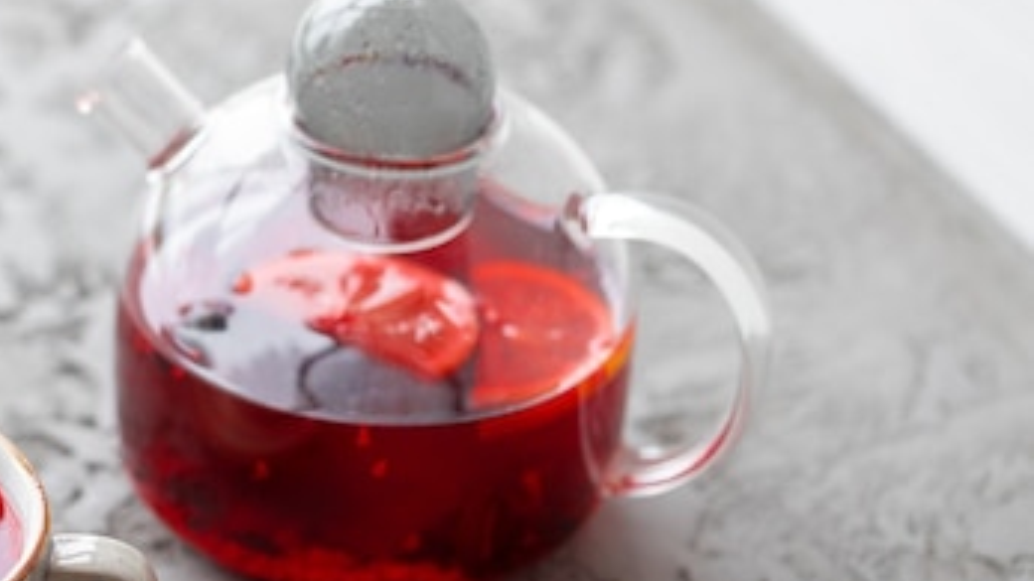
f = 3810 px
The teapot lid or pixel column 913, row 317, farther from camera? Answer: pixel column 913, row 317
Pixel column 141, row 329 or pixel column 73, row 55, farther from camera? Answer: pixel column 73, row 55
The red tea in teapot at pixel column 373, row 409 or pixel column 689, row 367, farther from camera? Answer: pixel column 689, row 367
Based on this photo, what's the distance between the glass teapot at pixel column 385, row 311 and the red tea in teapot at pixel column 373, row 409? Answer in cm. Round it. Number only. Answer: 3
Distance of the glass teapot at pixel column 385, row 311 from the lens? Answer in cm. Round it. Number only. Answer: 95
